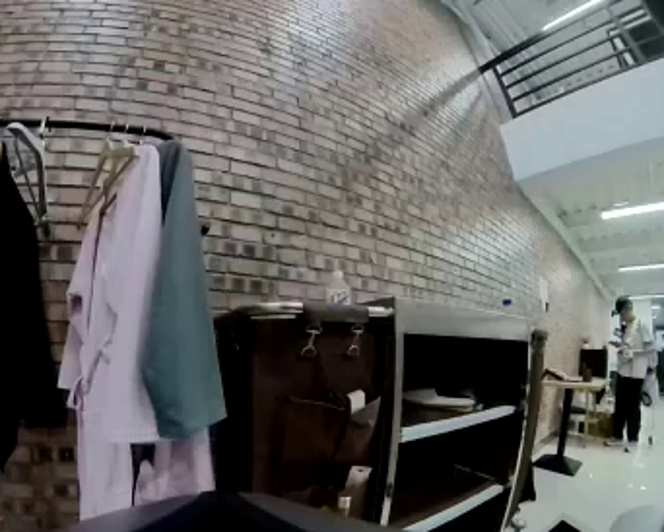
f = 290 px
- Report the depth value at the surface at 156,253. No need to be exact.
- 389 mm.
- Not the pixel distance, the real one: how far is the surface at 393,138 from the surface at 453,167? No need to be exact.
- 619 mm.
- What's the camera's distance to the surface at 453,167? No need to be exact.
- 2109 mm.
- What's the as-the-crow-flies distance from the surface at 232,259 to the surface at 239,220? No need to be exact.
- 145 mm.
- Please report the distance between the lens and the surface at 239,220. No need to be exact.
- 993 mm.
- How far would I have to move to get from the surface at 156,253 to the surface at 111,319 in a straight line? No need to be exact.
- 126 mm.
